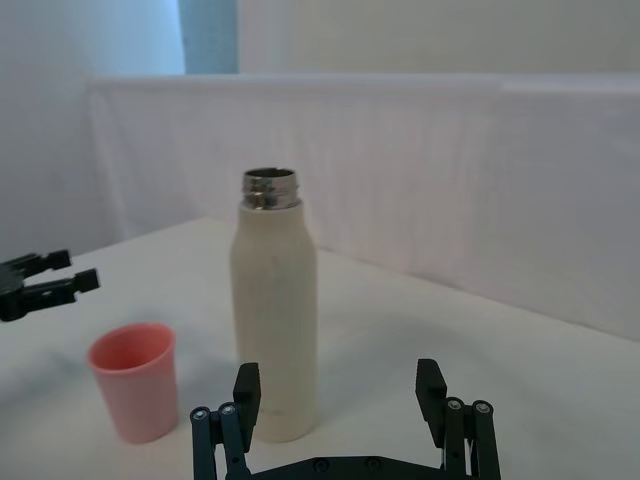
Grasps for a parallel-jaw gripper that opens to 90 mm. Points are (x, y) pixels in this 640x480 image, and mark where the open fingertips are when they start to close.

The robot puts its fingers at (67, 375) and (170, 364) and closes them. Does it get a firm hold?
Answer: No

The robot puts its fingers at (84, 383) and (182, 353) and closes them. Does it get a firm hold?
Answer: Yes

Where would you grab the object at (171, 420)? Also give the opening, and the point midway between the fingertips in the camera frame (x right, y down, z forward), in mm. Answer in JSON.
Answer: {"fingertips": [[78, 391], [191, 357]], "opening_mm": 89, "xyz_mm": [-157, 108, 332]}

